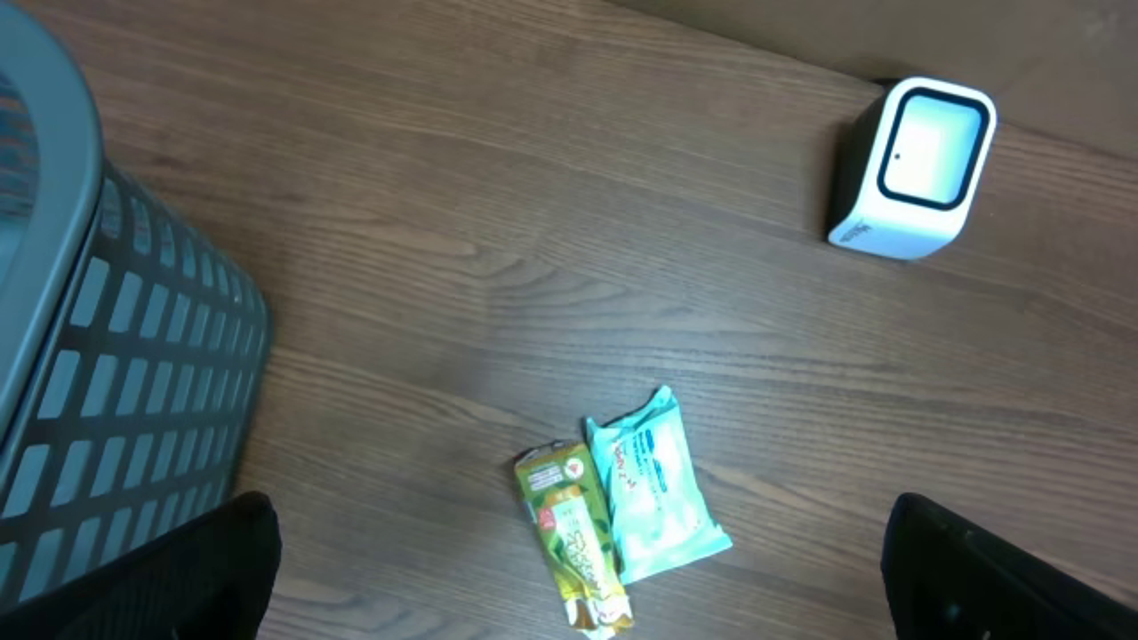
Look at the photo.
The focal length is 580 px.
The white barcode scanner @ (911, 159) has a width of 106 mm.
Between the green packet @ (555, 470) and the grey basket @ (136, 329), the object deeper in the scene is the green packet.
